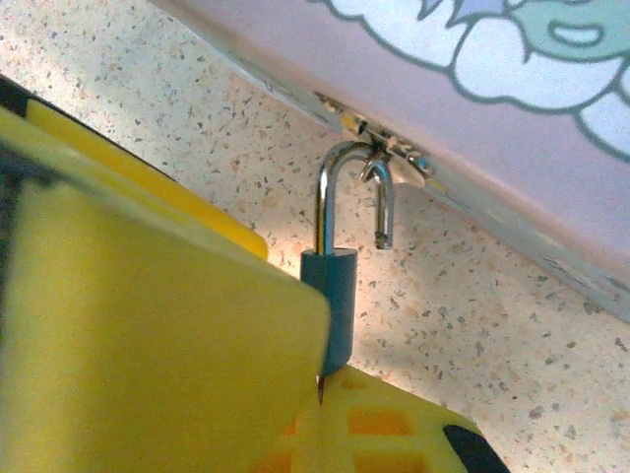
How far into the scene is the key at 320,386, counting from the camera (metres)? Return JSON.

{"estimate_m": 0.077}

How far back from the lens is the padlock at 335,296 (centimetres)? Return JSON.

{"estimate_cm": 7.7}

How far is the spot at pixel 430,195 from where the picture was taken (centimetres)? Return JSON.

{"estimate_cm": 12.1}

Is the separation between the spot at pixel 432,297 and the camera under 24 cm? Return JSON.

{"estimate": true}

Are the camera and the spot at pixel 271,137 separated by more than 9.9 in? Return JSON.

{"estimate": false}

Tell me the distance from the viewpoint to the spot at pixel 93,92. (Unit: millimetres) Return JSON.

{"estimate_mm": 169}

